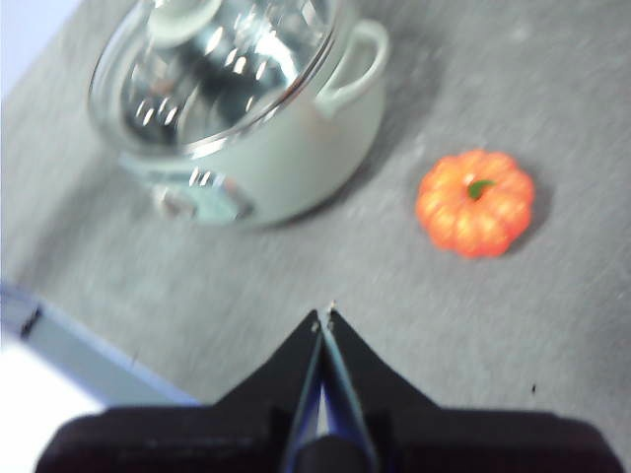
You're looking through the wrist camera. How would you move to aim straight at the pot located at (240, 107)? I need it in mm.
left: 92 millimeters, up: 25 millimeters
With respect to the gripper, is the orange pumpkin located on the left or on the right?
right
remaining TCP advance to the pot? I need it in mm.
401 millimeters
Along the approach axis only, how far from the fingertips to the orange pumpkin? I need it in mm.
192 millimeters
